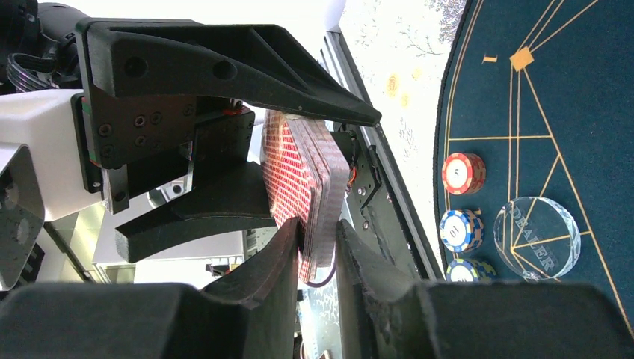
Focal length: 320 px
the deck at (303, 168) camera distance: 5 in.
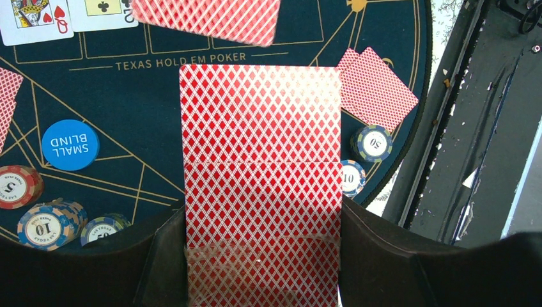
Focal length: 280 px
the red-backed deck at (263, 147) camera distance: 4 in.
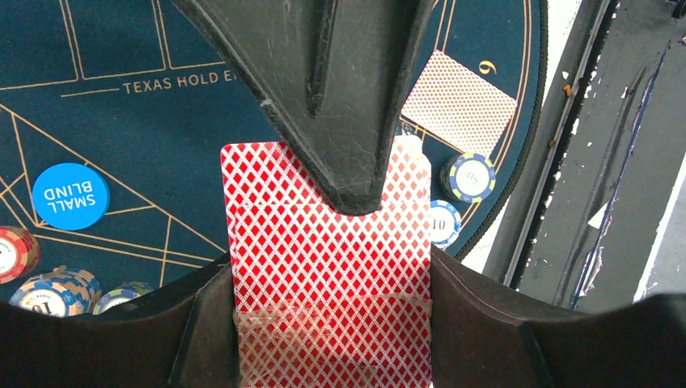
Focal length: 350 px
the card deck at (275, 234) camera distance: 4 in.
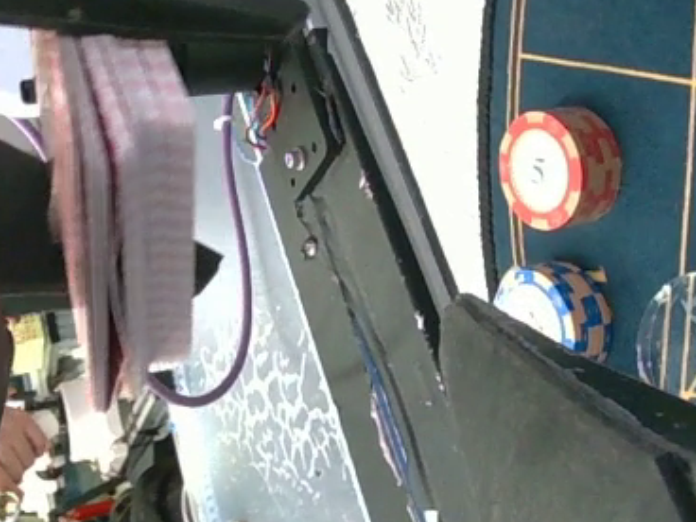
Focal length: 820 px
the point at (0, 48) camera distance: 16 in.
